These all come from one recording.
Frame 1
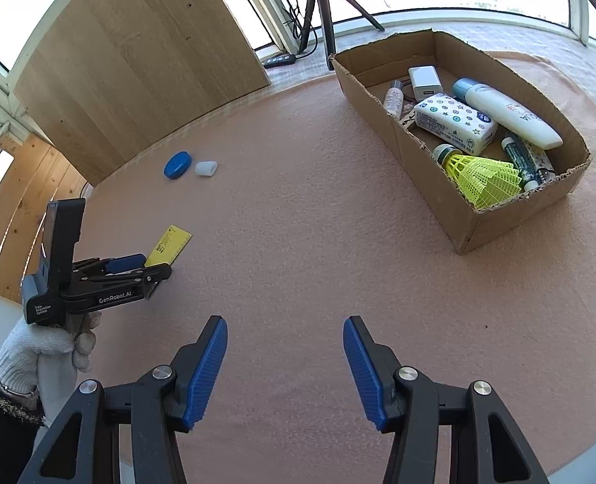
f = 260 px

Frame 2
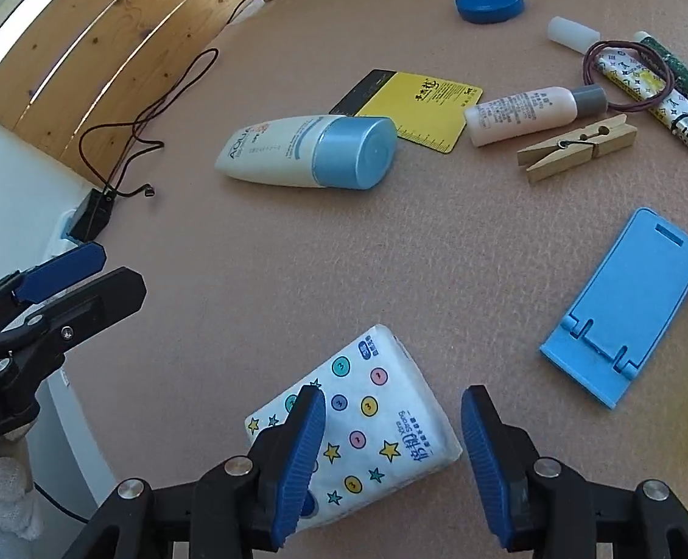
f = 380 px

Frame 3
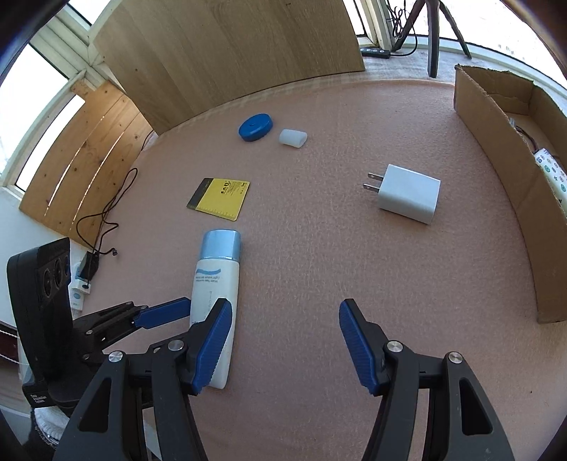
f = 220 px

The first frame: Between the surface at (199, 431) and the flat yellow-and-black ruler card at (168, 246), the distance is 9.0 in.
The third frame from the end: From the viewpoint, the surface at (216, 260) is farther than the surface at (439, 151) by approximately 3.3 in.
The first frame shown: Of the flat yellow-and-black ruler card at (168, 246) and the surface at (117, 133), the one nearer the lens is the flat yellow-and-black ruler card at (168, 246).
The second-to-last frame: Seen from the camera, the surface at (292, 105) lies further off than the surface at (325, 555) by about 5.1 in.
